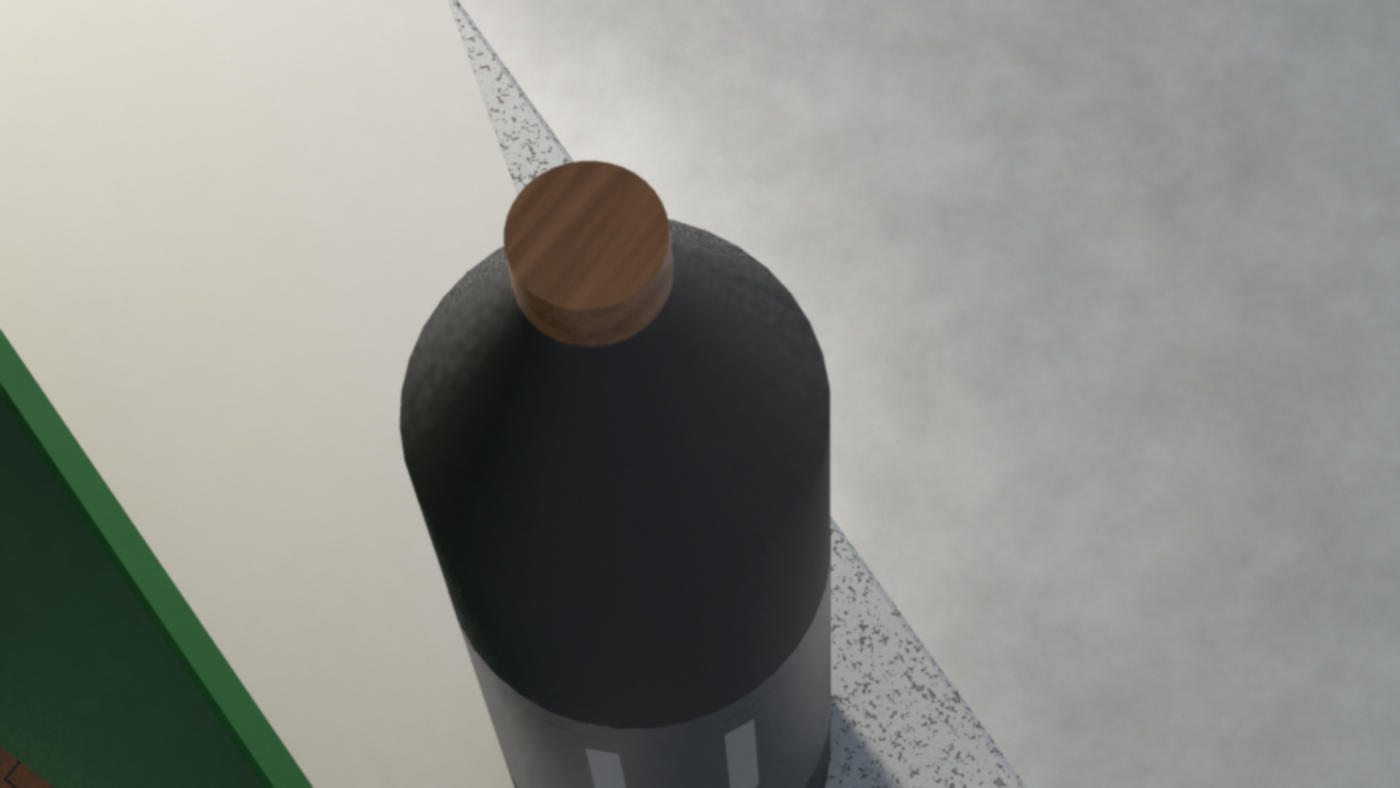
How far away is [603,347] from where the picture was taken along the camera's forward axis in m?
0.558

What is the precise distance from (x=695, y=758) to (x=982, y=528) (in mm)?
1084

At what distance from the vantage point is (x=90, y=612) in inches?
33.56

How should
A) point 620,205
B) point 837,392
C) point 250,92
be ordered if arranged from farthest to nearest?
point 837,392, point 250,92, point 620,205

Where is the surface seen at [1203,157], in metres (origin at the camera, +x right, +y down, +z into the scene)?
(0.307, -0.144, 1.863)

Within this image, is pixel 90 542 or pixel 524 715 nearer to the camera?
pixel 524 715

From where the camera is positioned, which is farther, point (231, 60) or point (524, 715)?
point (231, 60)

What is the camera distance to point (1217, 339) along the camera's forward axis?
181.4cm

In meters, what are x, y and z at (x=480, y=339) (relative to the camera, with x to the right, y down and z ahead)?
(-0.042, -0.010, 0.585)

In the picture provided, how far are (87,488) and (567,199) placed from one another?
23.3 centimetres

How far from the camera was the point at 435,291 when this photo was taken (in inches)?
35.10

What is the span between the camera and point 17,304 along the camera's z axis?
2.937ft

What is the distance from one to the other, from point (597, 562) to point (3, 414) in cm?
33.6

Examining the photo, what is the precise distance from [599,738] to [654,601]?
0.295ft

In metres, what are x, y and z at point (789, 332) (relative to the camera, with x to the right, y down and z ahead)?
(0.018, -0.012, 0.612)

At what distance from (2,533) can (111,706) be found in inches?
2.45

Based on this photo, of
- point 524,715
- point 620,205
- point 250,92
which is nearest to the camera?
point 620,205

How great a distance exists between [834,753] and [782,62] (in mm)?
1113

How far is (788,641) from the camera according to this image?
670 millimetres

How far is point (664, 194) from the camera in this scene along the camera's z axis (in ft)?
6.127

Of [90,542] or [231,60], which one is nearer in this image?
[90,542]

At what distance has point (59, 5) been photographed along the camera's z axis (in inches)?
36.83

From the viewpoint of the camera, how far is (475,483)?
59.7 cm
